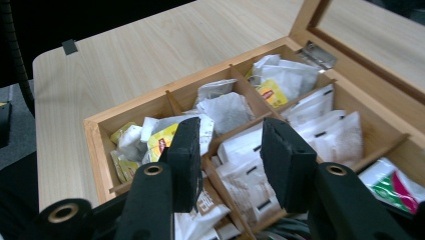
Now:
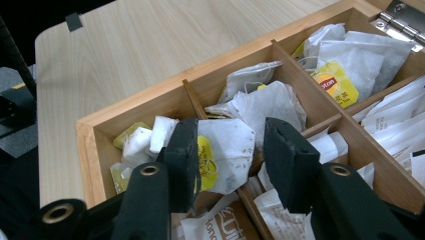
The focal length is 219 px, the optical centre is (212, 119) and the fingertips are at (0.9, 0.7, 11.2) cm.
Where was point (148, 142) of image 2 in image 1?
[139, 135]
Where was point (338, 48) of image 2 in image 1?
[273, 70]
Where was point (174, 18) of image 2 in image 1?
[159, 47]
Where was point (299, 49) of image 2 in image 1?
[250, 71]
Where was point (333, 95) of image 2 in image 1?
[271, 102]
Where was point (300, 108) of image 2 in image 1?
[250, 111]
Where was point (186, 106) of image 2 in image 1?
[168, 111]
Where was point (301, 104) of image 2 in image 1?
[251, 109]
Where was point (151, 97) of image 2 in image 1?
[142, 102]
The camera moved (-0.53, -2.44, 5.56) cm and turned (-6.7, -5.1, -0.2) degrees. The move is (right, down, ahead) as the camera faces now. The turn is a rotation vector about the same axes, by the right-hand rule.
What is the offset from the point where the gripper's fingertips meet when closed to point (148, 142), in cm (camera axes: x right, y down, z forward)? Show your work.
Match in image 1: (139, 135)
Lens distortion: small
Corrected for the turn = (139, 135) rotated by (6.7, 5.1, 0.2) degrees = (160, 109)
Shift in y = 109 − 142 = -33 px
Pixels from centre = 109 − 119 = -10 px
Depth = (focal length × move down − pixels from centre × move ahead) / shift = (219 × (-2.44) − (-10) × 5.56) / (-33) = (-534.36 − (-55.6)) / (-33) = -478.76 / (-33) = 14.5 cm
Right of the camera = (x − centre x) × depth / focal length = (148 − 212) × 14.5 / 219 = -4.2 cm
Down from the camera = (y − centre y) × depth / focal length = (142 − 119) × 14.5 / 219 = 1.5 cm
Offset = (right, down, depth) − fingertips = (-4.2, 1.5, 14.5) − (0.9, 0.7, 11.2) = (-5.1, 0.8, 3.3) cm
Would the fingertips close on that exact spot? no
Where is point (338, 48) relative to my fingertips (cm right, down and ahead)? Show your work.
Match in image 1: (273, 70)
Lens distortion: small
Corrected for the turn = (273, 70) rotated by (6.7, 5.1, 0.2) degrees = (297, 41)
Shift in x = 297 − 338 = -41 px
Pixels from centre = 297 − 212 = 85 px
Depth = (focal length × move right − pixels from centre × move ahead) / shift = (219 × (-0.53) − 85 × 5.56) / (-41) = (-116.07 − 472.6) / (-41) = -588.67 / (-41) = 14.4 cm
Right of the camera = (x − centre x) × depth / focal length = (338 − 212) × 14.4 / 219 = 8.3 cm
Down from the camera = (y − centre y) × depth / focal length = (48 − 119) × 14.4 / 219 = -4.7 cm
Offset = (right, down, depth) − fingertips = (8.3, -4.7, 14.4) − (0.9, 0.7, 11.2) = (7.4, -5.4, 3.2) cm
Would the fingertips close on that exact spot? no
